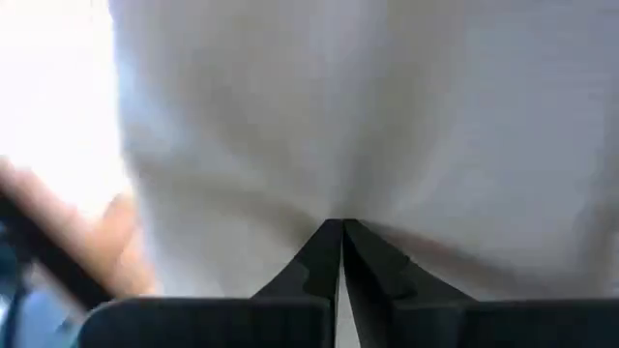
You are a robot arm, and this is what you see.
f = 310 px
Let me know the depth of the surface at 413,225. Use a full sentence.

The distance from the camera to the surface at 413,225 comes out to 9.6cm.

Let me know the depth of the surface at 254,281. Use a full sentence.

The distance from the camera to the surface at 254,281 comes out to 12.8cm.

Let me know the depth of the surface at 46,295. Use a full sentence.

The distance from the camera to the surface at 46,295 comes out to 18.2cm.

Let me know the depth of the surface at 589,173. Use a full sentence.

The distance from the camera to the surface at 589,173 comes out to 7.7cm.

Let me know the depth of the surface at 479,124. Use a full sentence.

The distance from the camera to the surface at 479,124 comes out to 8.3cm.

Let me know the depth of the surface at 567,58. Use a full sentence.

The distance from the camera to the surface at 567,58 comes out to 7.4cm.

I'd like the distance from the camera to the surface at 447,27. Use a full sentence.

From where the picture was taken, the surface at 447,27 is about 8.0cm away.

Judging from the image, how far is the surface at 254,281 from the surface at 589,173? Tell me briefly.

The surface at 254,281 and the surface at 589,173 are 11.5cm apart.

